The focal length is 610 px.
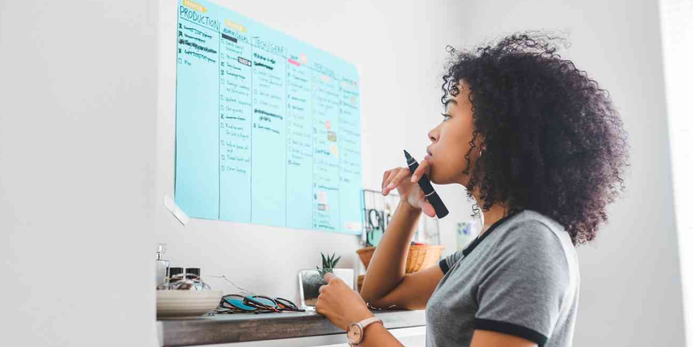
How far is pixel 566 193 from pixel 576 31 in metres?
1.62

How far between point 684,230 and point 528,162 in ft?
4.59

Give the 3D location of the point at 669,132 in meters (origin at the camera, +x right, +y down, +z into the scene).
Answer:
(1.17, -0.15, 2.21)

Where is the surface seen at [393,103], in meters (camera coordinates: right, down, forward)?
(0.18, -0.26, 2.29)

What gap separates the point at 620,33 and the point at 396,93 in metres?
0.91

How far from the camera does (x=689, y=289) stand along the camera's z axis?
6.94 feet

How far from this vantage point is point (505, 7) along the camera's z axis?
271cm

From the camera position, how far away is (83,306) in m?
0.78

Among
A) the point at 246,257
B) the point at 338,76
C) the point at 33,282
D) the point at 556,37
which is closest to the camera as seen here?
the point at 33,282

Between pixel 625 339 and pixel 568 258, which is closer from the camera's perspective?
pixel 568 258

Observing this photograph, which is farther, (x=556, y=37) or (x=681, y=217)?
(x=681, y=217)

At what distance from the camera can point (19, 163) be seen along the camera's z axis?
756 mm

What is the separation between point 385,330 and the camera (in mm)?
1101

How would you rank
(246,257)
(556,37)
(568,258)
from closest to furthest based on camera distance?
(568,258) < (556,37) < (246,257)

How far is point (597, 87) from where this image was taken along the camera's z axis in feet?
3.83

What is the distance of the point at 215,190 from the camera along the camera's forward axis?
5.27 feet

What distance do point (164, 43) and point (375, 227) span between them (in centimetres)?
95

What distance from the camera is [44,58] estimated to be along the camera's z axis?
0.78 m

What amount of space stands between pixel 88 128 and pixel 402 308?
909 millimetres

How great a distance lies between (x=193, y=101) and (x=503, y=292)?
994 millimetres

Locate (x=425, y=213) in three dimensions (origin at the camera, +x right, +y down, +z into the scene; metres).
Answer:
(0.18, 0.09, 1.40)

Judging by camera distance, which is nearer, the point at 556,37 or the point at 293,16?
the point at 556,37

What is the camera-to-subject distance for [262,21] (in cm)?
180
